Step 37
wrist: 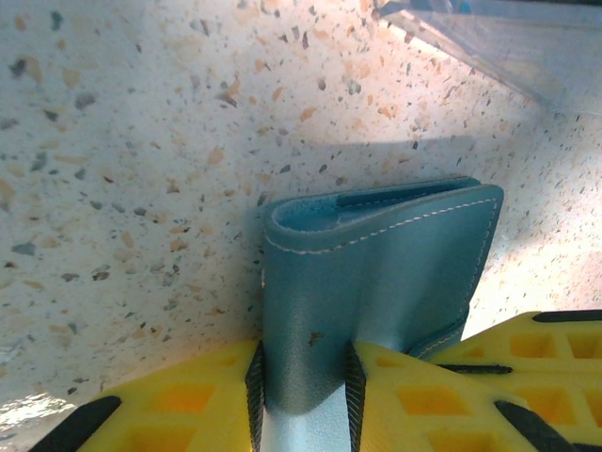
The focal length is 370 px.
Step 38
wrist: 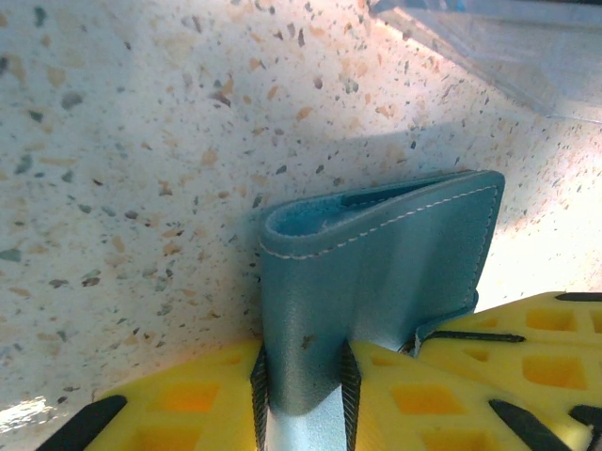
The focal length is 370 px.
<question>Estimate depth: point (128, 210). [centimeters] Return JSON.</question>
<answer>{"answer_cm": 6.3}</answer>
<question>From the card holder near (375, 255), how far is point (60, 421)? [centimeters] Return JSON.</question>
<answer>{"answer_cm": 7.2}</answer>
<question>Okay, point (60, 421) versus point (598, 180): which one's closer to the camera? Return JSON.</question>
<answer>{"answer": "point (60, 421)"}</answer>
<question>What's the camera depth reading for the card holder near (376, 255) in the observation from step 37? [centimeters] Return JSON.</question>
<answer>{"answer_cm": 8.0}</answer>
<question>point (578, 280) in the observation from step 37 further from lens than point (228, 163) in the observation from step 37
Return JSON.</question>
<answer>{"answer": true}</answer>
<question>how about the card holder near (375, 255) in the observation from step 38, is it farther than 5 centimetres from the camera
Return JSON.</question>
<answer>{"answer": true}</answer>
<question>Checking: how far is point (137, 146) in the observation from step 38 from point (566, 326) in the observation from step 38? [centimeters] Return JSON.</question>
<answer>{"answer_cm": 10.6}</answer>
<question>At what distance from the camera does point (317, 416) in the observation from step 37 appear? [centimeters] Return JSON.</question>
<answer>{"answer_cm": 9.5}</answer>
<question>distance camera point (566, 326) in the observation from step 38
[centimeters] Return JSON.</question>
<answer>{"answer_cm": 9.1}</answer>
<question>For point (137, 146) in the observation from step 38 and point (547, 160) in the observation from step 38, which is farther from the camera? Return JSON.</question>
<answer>{"answer": "point (547, 160) in the observation from step 38"}</answer>
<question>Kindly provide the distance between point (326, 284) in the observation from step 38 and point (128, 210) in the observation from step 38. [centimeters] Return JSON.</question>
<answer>{"answer_cm": 3.9}</answer>
